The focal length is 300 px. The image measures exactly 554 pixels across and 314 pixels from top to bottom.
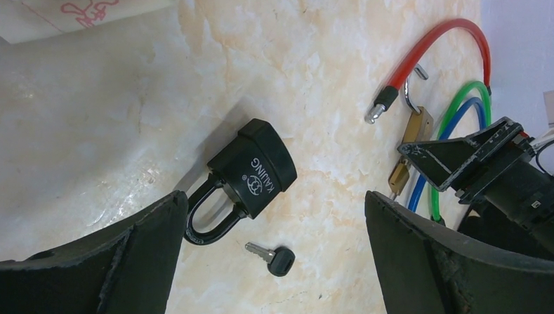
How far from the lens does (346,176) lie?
0.330m

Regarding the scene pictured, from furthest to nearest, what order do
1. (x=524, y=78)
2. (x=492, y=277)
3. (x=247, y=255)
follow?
(x=524, y=78) > (x=247, y=255) > (x=492, y=277)

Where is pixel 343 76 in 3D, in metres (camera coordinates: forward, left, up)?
(0.288, -0.062, 0.076)

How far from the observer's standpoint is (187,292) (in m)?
0.216

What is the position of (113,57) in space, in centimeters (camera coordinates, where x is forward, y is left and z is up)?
(15.2, 8.3, 5.0)

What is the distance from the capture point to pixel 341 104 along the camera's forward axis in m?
0.296

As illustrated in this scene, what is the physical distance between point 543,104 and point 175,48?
773 millimetres

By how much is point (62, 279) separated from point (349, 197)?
0.311 m

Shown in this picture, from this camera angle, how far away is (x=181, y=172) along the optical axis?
192mm

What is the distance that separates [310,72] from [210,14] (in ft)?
0.329

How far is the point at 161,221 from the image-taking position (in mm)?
114

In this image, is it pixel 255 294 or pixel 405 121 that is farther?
pixel 405 121

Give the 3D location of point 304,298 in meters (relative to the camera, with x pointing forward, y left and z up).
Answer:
(0.326, -0.030, -0.154)

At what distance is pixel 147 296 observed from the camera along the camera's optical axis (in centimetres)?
10.2

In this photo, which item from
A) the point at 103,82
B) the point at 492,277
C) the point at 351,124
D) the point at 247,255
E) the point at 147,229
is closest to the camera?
the point at 492,277

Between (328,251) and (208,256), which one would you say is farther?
(328,251)

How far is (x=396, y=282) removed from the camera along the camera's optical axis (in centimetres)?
10.8

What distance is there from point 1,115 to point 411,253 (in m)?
0.170

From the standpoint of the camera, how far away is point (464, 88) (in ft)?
1.751

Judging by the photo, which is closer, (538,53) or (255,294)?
(255,294)

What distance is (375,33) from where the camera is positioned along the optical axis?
1.015 feet

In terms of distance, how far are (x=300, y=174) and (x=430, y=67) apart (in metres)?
0.281

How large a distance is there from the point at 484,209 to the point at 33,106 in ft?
2.998
